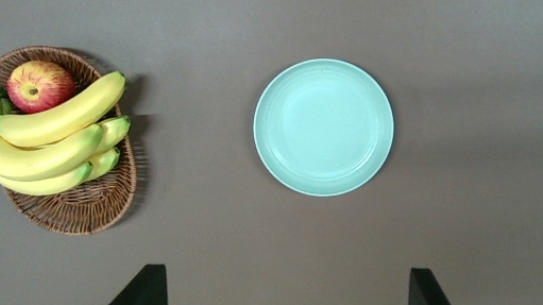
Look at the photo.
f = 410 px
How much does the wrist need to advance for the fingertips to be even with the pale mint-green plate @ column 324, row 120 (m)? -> 0.447 metres.
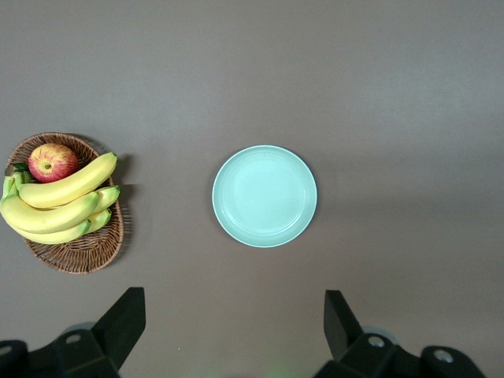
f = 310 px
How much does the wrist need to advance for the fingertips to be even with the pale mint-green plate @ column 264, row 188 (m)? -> 0.439 metres.
